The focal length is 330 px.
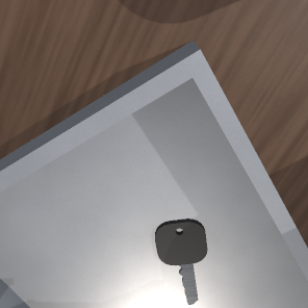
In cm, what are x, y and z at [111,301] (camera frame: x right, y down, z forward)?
(-2.4, 8.4, 19.2)

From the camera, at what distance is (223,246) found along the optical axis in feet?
0.57

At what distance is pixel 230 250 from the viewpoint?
174 millimetres

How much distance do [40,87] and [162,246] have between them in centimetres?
9.7

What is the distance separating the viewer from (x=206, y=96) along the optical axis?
0.10 meters

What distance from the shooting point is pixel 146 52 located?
14.2 cm

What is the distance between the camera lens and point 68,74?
0.484 feet

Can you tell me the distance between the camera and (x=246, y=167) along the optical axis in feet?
0.37

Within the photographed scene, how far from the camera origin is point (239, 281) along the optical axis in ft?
0.60

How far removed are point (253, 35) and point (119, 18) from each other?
55mm

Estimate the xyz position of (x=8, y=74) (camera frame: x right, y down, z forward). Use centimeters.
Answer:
(-6.2, -3.4, 14.9)

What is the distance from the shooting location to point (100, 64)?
14.5 cm

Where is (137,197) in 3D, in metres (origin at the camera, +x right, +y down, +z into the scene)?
(-0.008, 0.021, 0.165)

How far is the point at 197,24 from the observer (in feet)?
0.45
